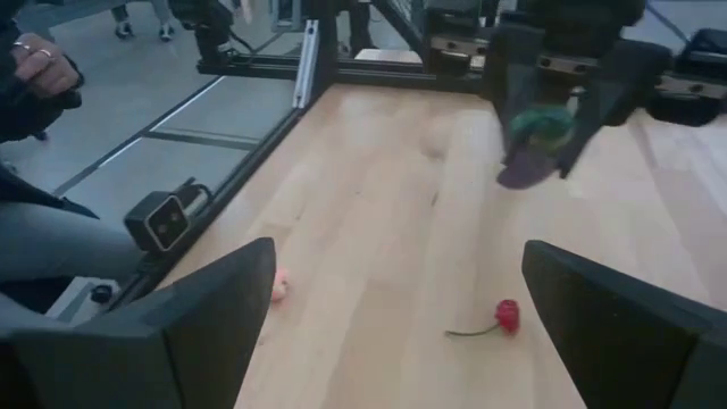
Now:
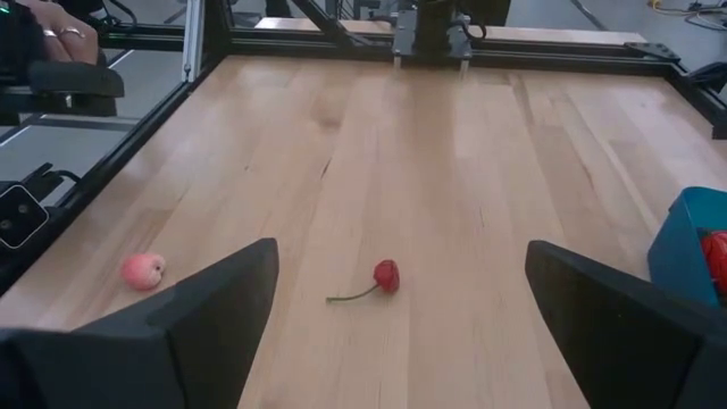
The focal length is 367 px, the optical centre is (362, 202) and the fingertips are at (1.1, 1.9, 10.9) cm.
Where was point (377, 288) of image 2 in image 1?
[498, 327]
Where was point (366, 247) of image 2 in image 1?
[483, 284]
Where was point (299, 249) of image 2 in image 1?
[414, 278]
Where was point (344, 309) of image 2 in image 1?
[464, 345]
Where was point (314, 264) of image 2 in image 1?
[429, 295]
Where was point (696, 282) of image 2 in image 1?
out of view
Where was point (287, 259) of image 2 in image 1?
[403, 287]
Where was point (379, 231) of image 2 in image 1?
[495, 268]
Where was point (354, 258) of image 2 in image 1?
[471, 294]
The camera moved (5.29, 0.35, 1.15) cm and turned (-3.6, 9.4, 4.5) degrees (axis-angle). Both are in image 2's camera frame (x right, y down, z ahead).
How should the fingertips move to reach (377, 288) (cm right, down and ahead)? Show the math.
Same point in image 1: (498, 327)
Lens distortion: small
With the camera's turn undone = (498, 327) rotated by (3.6, -9.4, -4.5) degrees = (439, 289)
Parallax in x = 439 - 377 = 62 px
Pixels from centre = 439 - 362 = 77 px
Depth = (focal length * move right - pixels from centre * move ahead) / parallax = (367 * 5.29 - 77 * 1.15) / 62 = (1941.43 - 88.55) / 62 = 1852.88 / 62 = 29.9 cm
Right of the camera = (x - centre x) * depth / focal length = (377 - 362) * 29.9 / 367 = 1.2 cm
Down from the camera = (y - centre y) * depth / focal length = (288 - 202) * 29.9 / 367 = 7.0 cm
Offset = (right, down, depth) - fingertips = (1.2, 7.0, 29.9) - (1.1, 1.9, 10.9) = (0.1, 5.1, 19.0) cm
Would closing now pinch that exact spot? no
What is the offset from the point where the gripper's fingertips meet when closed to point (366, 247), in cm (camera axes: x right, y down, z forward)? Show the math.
Same point in image 1: (483, 284)
Lens distortion: small
With the camera's turn undone = (483, 284) rotated by (3.6, -9.4, -4.5) degrees = (423, 250)
Parallax in x = 423 - 366 = 57 px
Pixels from centre = 423 - 362 = 61 px
Depth = (focal length * move right - pixels from centre * move ahead) / parallax = (367 * 5.29 - 61 * 1.15) / 57 = (1941.43 - 70.15) / 57 = 1871.28 / 57 = 32.8 cm
Right of the camera = (x - centre x) * depth / focal length = (366 - 362) * 32.8 / 367 = 0.4 cm
Down from the camera = (y - centre y) * depth / focal length = (247 - 202) * 32.8 / 367 = 4.0 cm
Offset = (right, down, depth) - fingertips = (0.4, 4.0, 32.8) - (1.1, 1.9, 10.9) = (-0.7, 2.1, 21.9) cm
Would closing now pinch that exact spot? no
